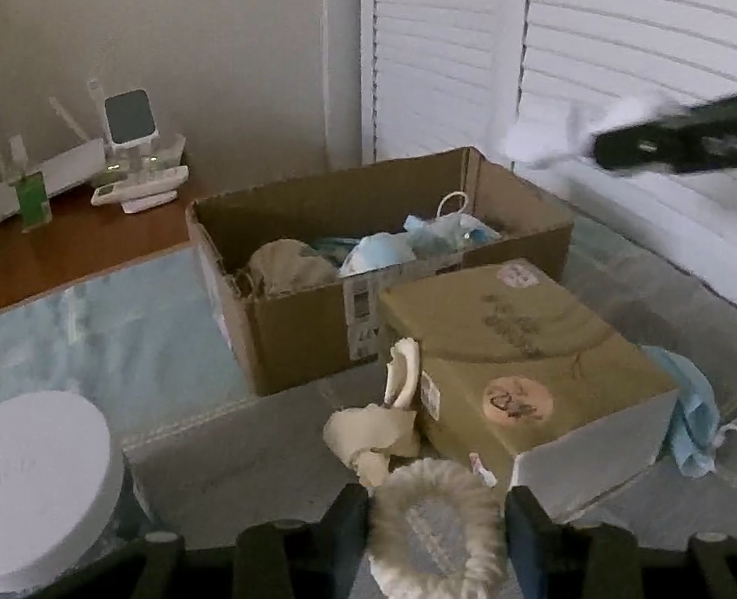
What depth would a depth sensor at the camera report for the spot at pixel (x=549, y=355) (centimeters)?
I'd say 25.2 cm.
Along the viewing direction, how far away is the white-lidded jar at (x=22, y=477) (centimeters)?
Estimated at 19.4 cm.
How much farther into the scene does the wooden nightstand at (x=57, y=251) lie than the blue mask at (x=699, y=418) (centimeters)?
The gap is 38.6 cm.
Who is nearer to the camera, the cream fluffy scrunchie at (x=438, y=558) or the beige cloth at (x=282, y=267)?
Looks like the cream fluffy scrunchie.
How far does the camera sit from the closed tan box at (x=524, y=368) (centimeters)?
Close to 24.5 cm.
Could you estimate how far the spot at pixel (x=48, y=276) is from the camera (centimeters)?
59.2 cm or so.
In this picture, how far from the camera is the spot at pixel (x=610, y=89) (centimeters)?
46.8 cm.
